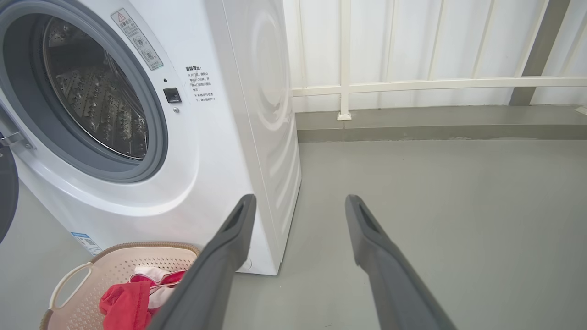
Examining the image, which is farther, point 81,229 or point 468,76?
point 468,76

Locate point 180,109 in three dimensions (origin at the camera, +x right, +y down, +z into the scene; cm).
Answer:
(-16.7, -7.8, 33.4)

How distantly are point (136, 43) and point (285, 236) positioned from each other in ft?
1.625

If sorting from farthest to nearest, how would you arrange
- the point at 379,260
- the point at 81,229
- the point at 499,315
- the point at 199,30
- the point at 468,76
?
the point at 468,76
the point at 81,229
the point at 499,315
the point at 199,30
the point at 379,260

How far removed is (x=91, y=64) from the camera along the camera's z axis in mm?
548

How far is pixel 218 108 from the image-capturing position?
12.05 inches

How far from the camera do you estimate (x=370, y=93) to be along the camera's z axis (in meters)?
1.097

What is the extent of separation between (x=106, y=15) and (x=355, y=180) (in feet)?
2.443

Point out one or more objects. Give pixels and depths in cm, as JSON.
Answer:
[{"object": "low grey kerb", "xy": [435, 119], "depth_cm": 99.4}, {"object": "slanted grey post", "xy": [536, 50], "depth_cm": 85.5}]

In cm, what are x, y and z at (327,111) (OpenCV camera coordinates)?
(17.0, -25.5, 113.0)

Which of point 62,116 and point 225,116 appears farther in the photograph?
point 62,116

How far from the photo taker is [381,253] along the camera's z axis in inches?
2.71

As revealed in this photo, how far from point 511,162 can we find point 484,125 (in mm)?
201

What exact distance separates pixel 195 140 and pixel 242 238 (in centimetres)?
30.9

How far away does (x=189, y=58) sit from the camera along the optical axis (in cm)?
27.5

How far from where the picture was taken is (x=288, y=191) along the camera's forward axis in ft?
2.028

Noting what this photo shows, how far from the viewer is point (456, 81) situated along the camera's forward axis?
0.951 metres

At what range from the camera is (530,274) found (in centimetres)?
44.7
